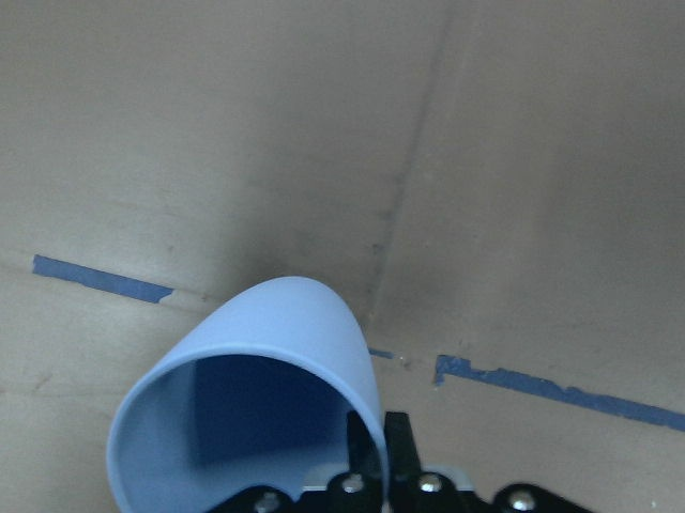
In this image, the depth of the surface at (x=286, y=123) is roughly 10 inches.
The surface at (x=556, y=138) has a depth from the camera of 10 inches.
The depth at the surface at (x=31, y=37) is 10 inches.
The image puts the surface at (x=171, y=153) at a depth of 10 inches.
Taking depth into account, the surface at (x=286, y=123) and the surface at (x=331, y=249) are 3 inches apart.
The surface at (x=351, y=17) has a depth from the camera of 10 inches.
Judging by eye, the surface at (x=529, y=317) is 11 inches from the camera.
